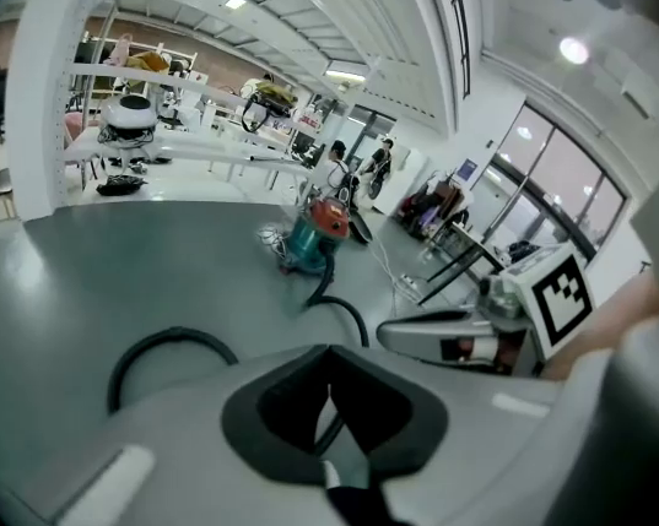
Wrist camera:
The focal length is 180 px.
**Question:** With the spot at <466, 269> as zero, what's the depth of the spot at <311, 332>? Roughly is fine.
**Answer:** -50 centimetres.

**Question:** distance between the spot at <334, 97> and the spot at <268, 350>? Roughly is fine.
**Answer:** 211 centimetres.

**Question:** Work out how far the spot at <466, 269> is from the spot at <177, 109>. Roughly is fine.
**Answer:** 483 centimetres.

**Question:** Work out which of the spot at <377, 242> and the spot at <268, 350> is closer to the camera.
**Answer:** The spot at <268, 350>.

